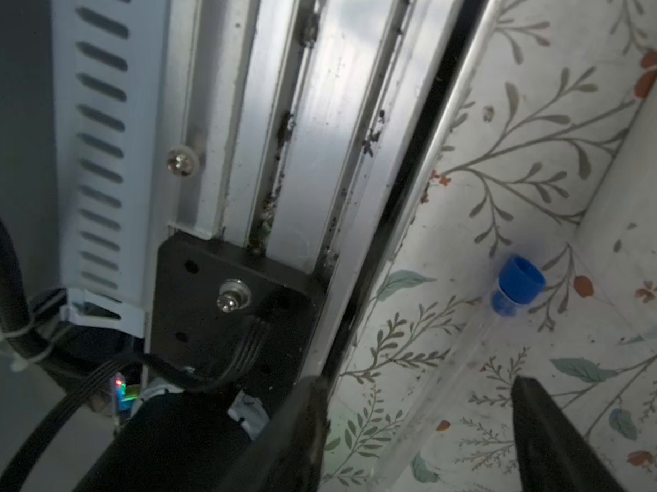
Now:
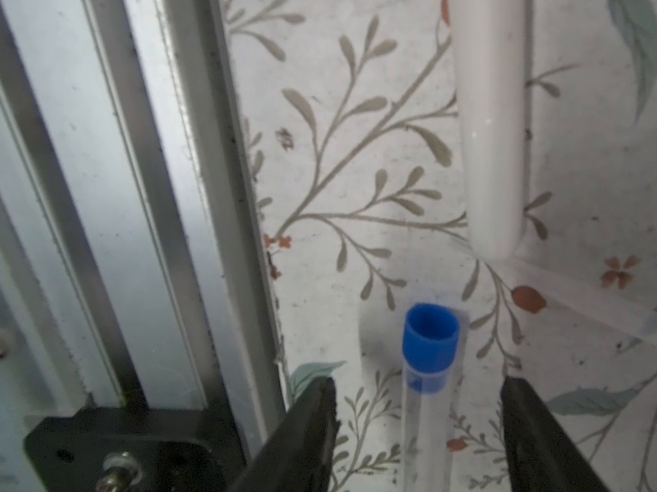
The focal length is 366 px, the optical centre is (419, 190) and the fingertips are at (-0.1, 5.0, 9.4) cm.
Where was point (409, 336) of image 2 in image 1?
[512, 272]
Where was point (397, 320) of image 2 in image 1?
[490, 265]
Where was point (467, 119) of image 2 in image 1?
[627, 160]
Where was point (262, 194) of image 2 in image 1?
[450, 142]
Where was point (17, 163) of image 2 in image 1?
[278, 38]
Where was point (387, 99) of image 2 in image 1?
[570, 120]
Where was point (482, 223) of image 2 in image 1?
[596, 226]
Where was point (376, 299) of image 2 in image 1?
[484, 246]
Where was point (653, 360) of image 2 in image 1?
[637, 357]
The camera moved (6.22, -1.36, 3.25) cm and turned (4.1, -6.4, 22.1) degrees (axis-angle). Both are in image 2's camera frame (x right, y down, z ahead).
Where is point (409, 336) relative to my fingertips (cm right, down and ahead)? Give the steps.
Same point in image 1: (512, 272)
Lens distortion: small
Without the rotation = (512, 272) rotated by (-4.1, 6.4, -22.1) degrees = (589, 251)
Parallax in x = 589 - 409 = 180 px
Pixels from centre = 589 - 419 = 170 px
Depth = (focal length * move right - pixels from centre * move ahead) / parallax = (366 * 6.22 - 170 * 3.25) / 180 = (2276.52 - 552.5) / 180 = 1724.02 / 180 = 9.6 cm
Right of the camera ≈ -0.3 cm
Down from the camera ≈ 3.6 cm
Offset = (right, down, depth) - fingertips = (-0.3, 3.6, 9.6) - (-0.1, 5.0, 9.4) = (-0.2, -1.4, 0.2) cm
Between the fingers? maybe
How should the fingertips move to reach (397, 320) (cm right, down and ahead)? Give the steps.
Same point in image 1: (490, 265)
Lens distortion: small
Without the rotation = (490, 265) rotated by (-4.1, 6.4, -22.1) degrees = (564, 253)
Parallax in x = 564 - 397 = 167 px
Pixels from centre = 564 - 419 = 145 px
Depth = (focal length * move right - pixels from centre * move ahead) / parallax = (366 * 6.22 - 145 * 3.25) / 167 = (2276.52 - 471.25) / 167 = 1805.27 / 167 = 10.8 cm
Right of the camera ≈ -0.7 cm
Down from the camera ≈ 3.6 cm
Offset = (right, down, depth) - fingertips = (-0.7, 3.6, 10.8) - (-0.1, 5.0, 9.4) = (-0.6, -1.4, 1.4) cm
Between the fingers? no
